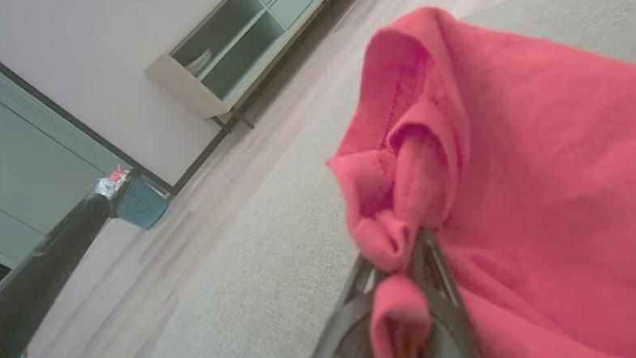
What's the z-distance of the spot at (293, 98) from the camera (feet)?
approximately 6.7 ft
Find the depth of the spot at (341, 48). In feet, please.
approximately 6.7 ft
Estimate how far from the lens the spot at (20, 118) is. In feet, please.
approximately 7.0 ft
